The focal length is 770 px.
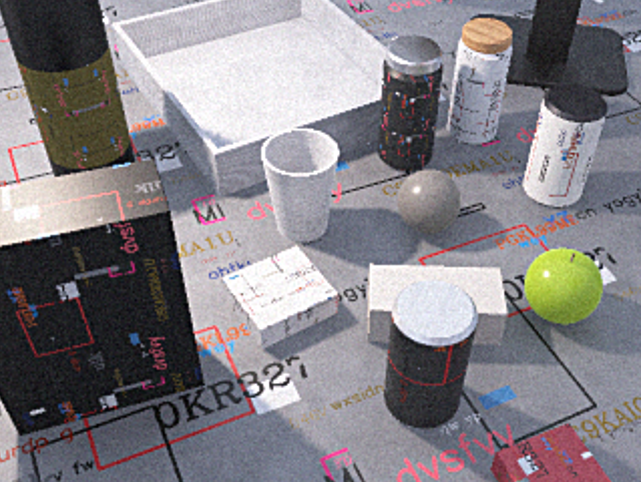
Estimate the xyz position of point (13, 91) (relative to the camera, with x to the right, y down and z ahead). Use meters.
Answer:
(-0.383, -0.186, 1.004)

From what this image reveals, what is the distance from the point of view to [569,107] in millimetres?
771

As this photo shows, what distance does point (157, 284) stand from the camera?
57.8 cm

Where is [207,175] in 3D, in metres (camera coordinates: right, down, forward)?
(-0.124, -0.072, 0.872)

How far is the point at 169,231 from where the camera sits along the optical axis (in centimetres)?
54.8

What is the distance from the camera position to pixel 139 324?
60.1 centimetres

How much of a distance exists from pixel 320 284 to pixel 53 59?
12.73 inches

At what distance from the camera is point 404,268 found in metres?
0.717

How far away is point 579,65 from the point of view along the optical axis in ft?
3.408

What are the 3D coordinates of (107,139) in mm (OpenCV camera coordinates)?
(-219, -104, 821)

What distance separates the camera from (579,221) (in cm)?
82.9

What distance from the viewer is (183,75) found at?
3.371ft

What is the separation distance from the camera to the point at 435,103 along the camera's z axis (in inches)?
32.85
